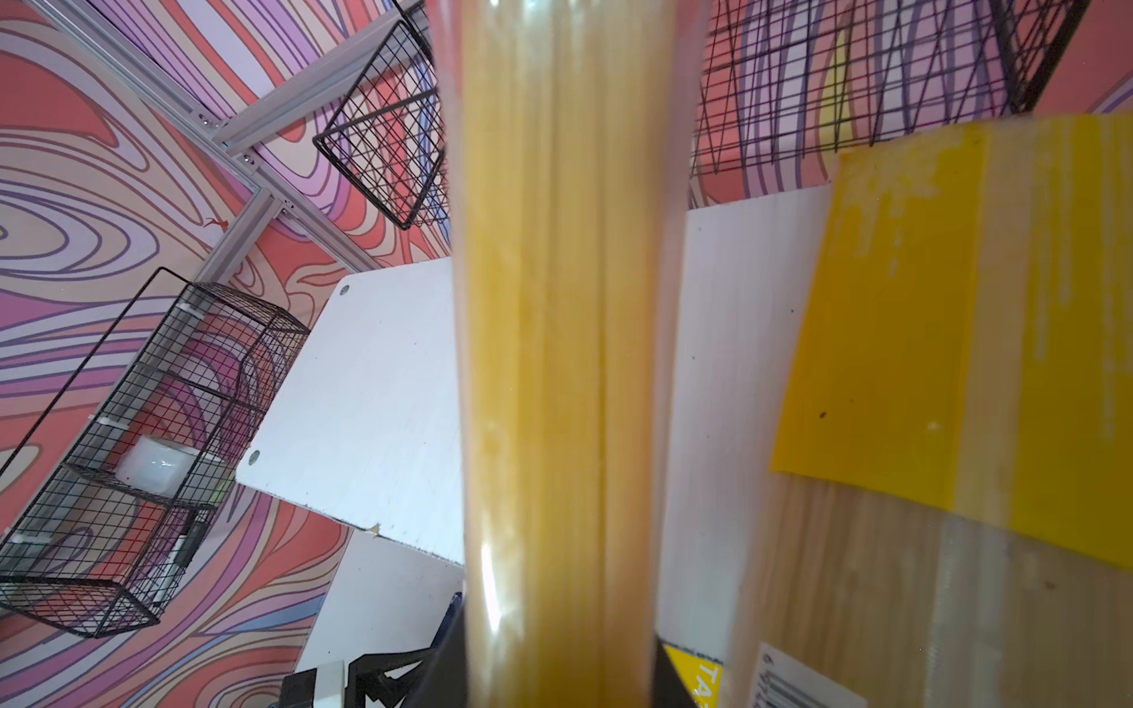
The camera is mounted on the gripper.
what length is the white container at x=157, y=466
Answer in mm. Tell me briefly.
Estimated 75 millimeters.
